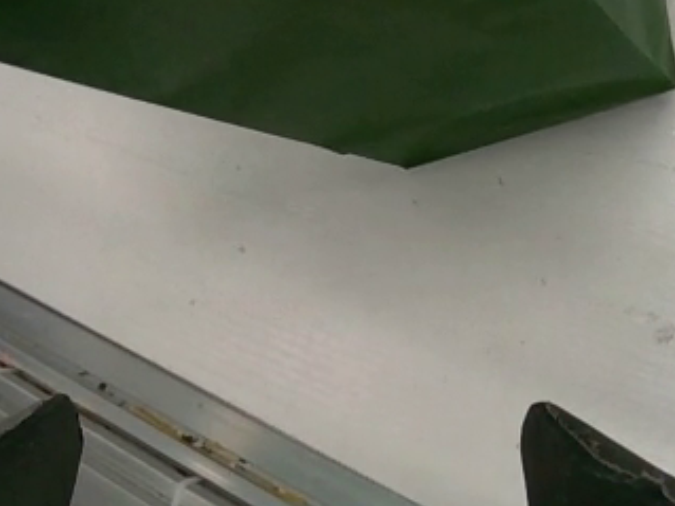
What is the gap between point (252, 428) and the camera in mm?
380

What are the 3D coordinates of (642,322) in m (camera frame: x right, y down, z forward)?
(0.110, 0.025, 0.298)

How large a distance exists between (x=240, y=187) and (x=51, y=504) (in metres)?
0.27

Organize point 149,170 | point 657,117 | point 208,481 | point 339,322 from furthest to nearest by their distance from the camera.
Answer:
point 149,170
point 208,481
point 339,322
point 657,117

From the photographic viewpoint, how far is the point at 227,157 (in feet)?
1.31

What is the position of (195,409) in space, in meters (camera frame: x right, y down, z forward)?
(-0.069, 0.076, 0.398)

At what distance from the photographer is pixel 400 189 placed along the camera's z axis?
351mm

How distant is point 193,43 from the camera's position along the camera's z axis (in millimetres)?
185

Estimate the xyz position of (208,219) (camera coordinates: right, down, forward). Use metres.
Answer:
(-0.062, -0.016, 0.401)

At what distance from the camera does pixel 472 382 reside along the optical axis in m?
0.33

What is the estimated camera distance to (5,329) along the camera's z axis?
1.546ft

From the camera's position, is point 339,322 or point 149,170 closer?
point 339,322

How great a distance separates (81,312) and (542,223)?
0.25m

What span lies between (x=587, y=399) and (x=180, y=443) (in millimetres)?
199

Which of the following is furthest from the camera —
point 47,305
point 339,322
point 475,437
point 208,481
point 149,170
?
point 47,305

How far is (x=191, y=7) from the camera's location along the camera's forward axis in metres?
0.17

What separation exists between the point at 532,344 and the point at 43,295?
0.897ft

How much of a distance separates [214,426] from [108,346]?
3.13 inches

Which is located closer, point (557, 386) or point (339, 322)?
point (557, 386)

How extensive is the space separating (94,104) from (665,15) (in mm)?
285

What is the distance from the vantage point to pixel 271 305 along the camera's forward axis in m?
0.38

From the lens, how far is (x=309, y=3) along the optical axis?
178 mm

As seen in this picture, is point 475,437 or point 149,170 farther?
point 149,170
